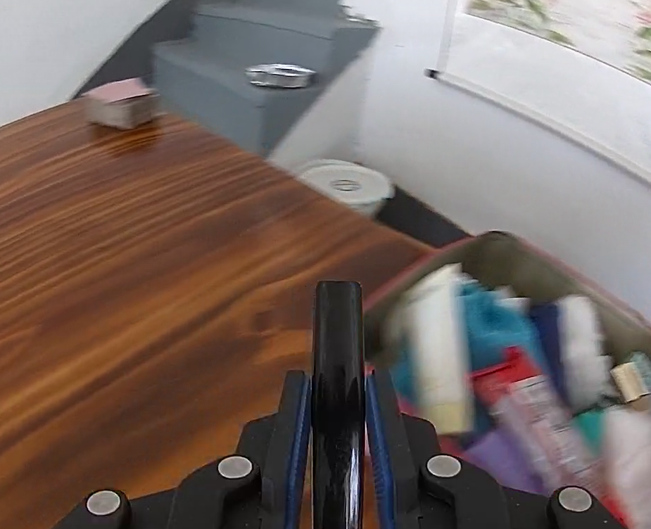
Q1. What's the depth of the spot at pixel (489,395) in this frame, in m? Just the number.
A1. 0.190

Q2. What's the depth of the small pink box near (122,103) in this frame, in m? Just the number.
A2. 0.506

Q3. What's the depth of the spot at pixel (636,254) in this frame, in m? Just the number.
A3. 0.903

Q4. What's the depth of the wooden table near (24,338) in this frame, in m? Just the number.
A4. 0.253

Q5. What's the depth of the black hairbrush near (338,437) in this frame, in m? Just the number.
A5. 0.109

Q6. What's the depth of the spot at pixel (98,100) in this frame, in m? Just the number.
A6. 0.518

